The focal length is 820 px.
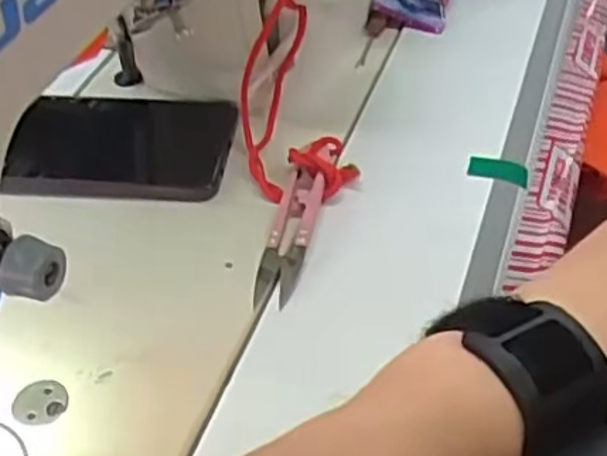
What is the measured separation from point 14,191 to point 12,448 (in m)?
0.169

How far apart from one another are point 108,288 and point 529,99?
0.262 m

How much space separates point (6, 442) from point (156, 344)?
76mm

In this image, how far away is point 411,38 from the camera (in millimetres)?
542

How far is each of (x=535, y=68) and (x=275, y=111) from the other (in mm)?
161

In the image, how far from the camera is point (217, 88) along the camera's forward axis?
49.4cm

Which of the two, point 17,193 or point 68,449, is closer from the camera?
point 68,449

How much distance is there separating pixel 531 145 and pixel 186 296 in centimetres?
20.9

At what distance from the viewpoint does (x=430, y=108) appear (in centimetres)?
54.2

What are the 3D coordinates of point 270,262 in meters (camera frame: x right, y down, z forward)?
(-0.016, 0.017, 0.403)

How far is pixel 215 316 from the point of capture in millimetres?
396

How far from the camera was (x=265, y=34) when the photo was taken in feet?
1.453

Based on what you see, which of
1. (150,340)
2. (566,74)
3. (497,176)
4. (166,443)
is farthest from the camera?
(566,74)

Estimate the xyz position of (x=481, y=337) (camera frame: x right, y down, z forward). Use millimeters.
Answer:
(49, 30, 229)

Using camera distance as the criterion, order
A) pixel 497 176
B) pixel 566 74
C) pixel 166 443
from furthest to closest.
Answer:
pixel 566 74 > pixel 497 176 > pixel 166 443

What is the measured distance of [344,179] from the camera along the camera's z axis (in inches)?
17.19

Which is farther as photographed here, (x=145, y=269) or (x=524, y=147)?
(x=524, y=147)

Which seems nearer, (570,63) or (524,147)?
(524,147)

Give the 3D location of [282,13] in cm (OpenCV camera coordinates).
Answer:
(-1.1, -11.2, 42.8)

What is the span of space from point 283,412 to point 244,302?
7.0 cm

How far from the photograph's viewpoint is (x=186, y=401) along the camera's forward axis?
14.15 inches

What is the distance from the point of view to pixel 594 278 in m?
0.271

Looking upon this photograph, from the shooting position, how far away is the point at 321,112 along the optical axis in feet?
1.685
